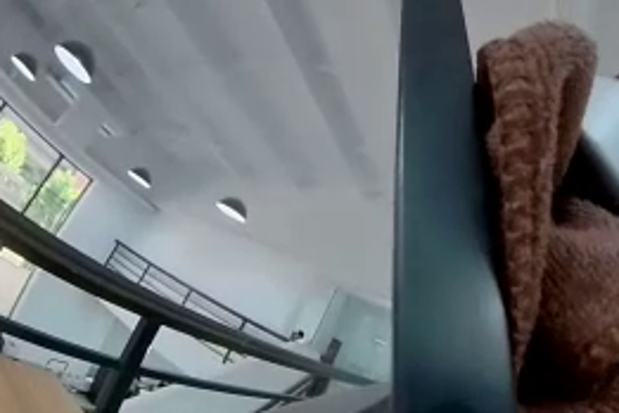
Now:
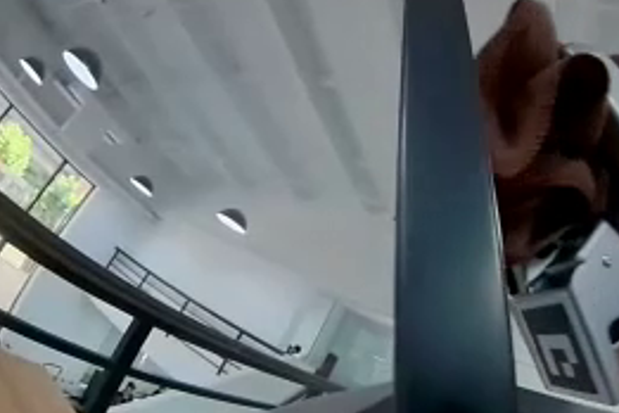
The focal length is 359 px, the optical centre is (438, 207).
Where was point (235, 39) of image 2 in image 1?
[230, 26]
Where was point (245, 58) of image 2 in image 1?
[240, 45]
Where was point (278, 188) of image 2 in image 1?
[277, 176]
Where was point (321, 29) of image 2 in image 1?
[317, 14]
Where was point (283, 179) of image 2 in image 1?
[282, 167]
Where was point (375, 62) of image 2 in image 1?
[373, 47]
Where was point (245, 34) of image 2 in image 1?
[240, 21]
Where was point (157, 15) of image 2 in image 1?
[150, 5]
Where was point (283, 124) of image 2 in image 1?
[280, 112]
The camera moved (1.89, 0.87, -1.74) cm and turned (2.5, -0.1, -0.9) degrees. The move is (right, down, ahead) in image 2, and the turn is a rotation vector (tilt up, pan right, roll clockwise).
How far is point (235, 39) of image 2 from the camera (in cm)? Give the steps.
Match in image 1: (230, 26)
Lens distortion: too large to triangulate
Depth by eye ≈ 365.9 cm
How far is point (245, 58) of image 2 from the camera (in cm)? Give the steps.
Match in image 1: (240, 45)
Lens distortion: too large to triangulate
Depth by eye ≈ 386.6 cm
